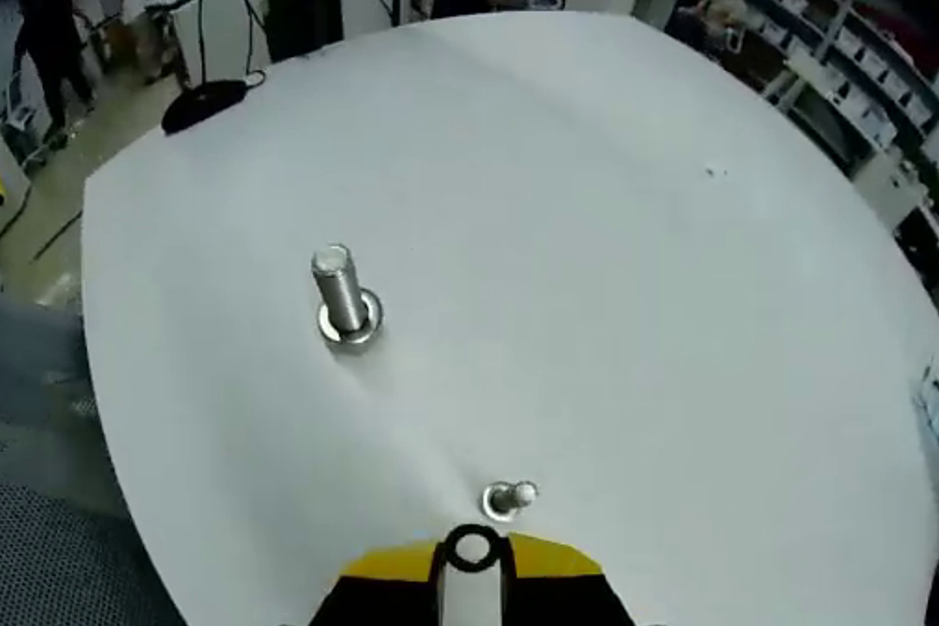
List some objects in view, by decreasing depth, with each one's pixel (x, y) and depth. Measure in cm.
silver metal washer: [354, 341]; 20.4 cm
silver metal bolt: [350, 313]; 19.2 cm

